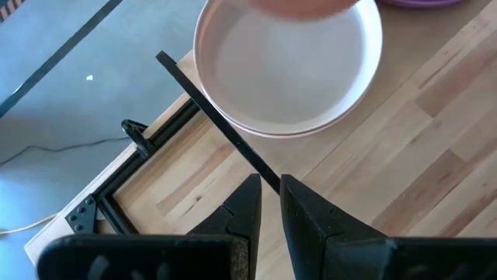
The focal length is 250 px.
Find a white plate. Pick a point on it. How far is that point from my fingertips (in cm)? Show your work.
Where the fingertips would meet: pixel (273, 186), depth ~ 11.0 cm
White plate: pixel (287, 71), depth ~ 27.3 cm
Ahead = object depth - fingertip depth = 27.3 - 11.0 = 16.3 cm
Right of the fingertips ~ 3.1 cm
Down from the fingertips ~ -9.6 cm
Straight-line distance = sqrt(ahead**2 + right**2 + down**2) = sqrt(16.3**2 + 3.1**2 + (-9.6)**2) = 19.2 cm
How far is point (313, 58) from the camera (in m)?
0.27
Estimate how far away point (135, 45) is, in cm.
147.6
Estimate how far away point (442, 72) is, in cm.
38.9
